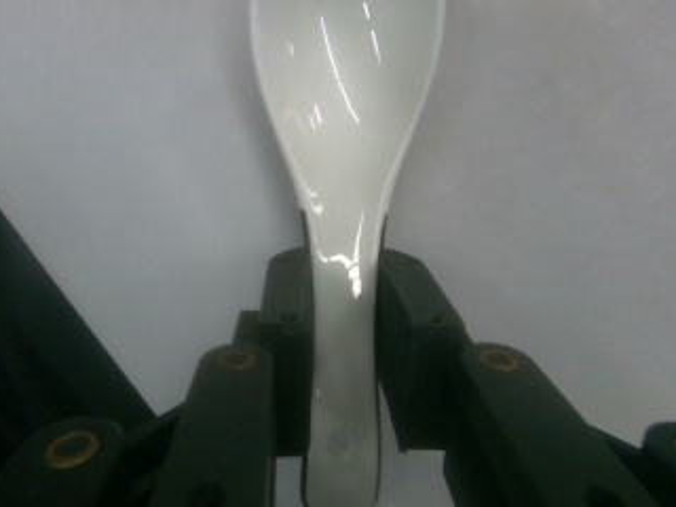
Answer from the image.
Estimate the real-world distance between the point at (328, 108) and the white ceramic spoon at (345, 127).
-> 0.5 centimeters
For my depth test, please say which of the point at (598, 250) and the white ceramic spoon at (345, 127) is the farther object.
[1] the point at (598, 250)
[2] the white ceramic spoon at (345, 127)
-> 1
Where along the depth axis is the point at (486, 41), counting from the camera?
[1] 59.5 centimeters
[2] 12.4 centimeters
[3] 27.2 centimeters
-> 2
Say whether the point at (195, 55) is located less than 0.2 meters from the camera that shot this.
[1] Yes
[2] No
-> 1
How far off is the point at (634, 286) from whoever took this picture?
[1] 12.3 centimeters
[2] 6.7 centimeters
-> 1
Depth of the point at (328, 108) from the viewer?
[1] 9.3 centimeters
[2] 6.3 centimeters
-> 1
